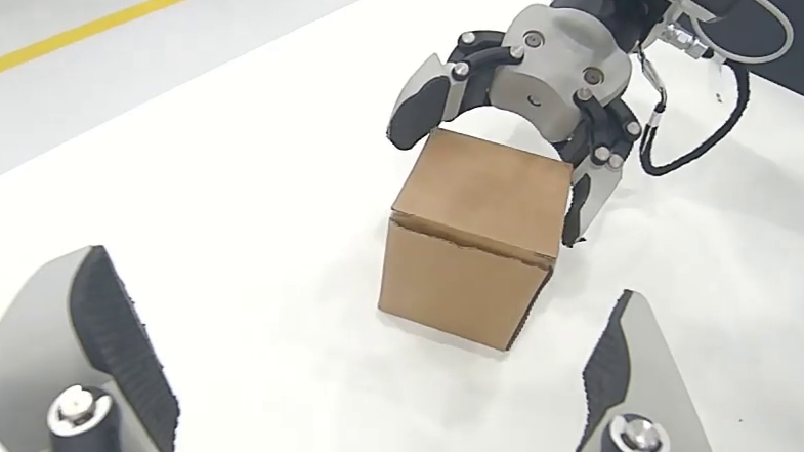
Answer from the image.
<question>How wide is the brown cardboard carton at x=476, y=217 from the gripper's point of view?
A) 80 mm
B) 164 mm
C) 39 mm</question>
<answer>A</answer>
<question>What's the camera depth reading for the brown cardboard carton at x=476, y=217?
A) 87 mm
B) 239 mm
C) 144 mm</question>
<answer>B</answer>
